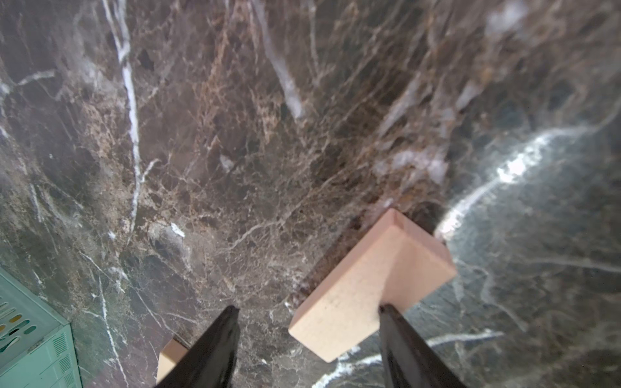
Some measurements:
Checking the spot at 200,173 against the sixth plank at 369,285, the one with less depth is the sixth plank at 369,285.
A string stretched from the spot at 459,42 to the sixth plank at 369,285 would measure 8.5 centimetres.
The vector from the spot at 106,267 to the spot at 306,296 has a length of 19.8 centimetres.
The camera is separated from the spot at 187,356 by 6.7 centimetres.
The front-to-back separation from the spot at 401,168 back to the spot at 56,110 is 5.1 centimetres.
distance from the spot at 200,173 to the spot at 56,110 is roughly 10.7 centimetres
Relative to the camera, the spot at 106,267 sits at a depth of 20.0 centimetres.
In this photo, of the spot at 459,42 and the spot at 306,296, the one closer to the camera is the spot at 459,42.
